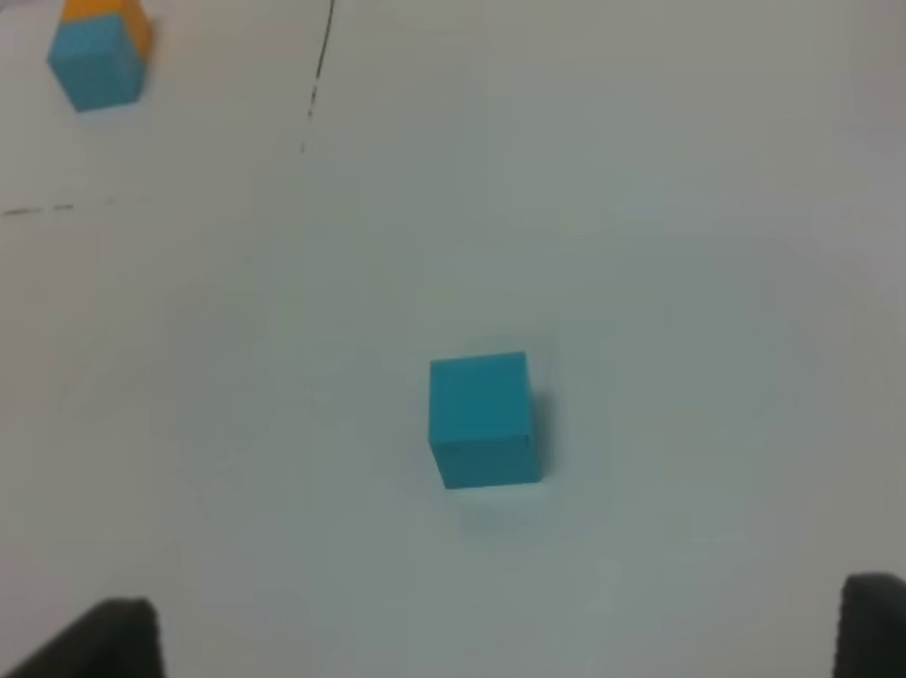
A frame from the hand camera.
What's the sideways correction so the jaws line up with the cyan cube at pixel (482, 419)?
right by 0.014 metres
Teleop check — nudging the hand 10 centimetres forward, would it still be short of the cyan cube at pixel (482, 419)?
yes
